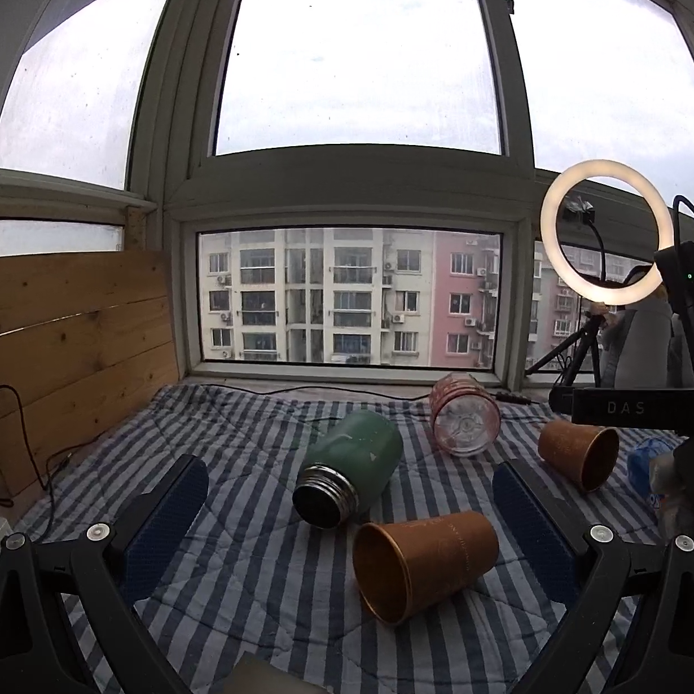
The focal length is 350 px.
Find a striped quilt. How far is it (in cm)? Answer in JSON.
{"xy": [259, 582], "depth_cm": 20.7}
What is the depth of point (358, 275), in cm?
66.7
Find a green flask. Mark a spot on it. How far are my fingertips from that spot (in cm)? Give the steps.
Where the fingertips would meet: at (350, 445), depth ~ 13.1 cm
Green flask: at (344, 473), depth ~ 26.6 cm
Ahead = object depth - fingertip depth = 26.6 - 13.1 = 13.5 cm
Right of the fingertips ~ -0.5 cm
Down from the fingertips ~ 5.9 cm
Distance = sqrt(ahead**2 + right**2 + down**2) = sqrt(13.5**2 + (-0.5)**2 + 5.9**2) = 14.7 cm
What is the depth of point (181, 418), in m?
0.465
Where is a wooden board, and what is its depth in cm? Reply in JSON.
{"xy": [118, 335], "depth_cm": 47.4}
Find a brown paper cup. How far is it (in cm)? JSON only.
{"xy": [410, 564], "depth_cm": 16.4}
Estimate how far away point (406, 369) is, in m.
0.706
